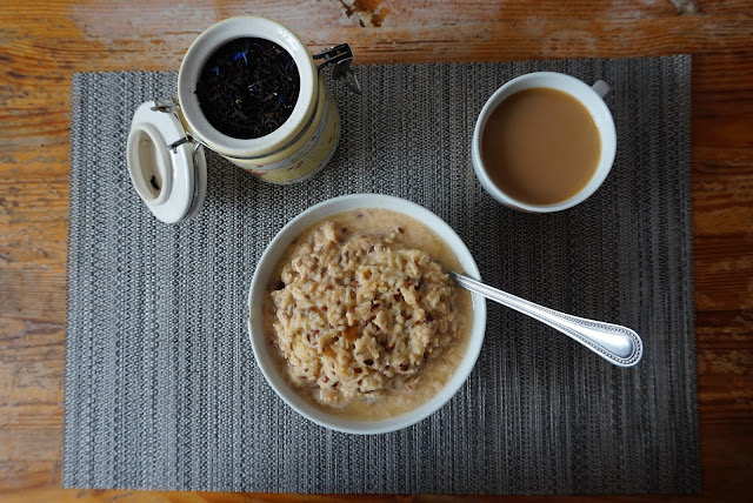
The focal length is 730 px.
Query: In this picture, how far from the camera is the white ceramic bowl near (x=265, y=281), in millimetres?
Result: 486 millimetres
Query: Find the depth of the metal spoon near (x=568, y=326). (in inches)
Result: 17.3 inches
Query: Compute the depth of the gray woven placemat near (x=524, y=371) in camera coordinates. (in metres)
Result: 0.542 metres
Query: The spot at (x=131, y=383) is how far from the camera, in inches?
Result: 21.7 inches
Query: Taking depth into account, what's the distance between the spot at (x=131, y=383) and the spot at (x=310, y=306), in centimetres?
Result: 18.2 centimetres
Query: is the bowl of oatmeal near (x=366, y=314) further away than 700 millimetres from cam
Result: No
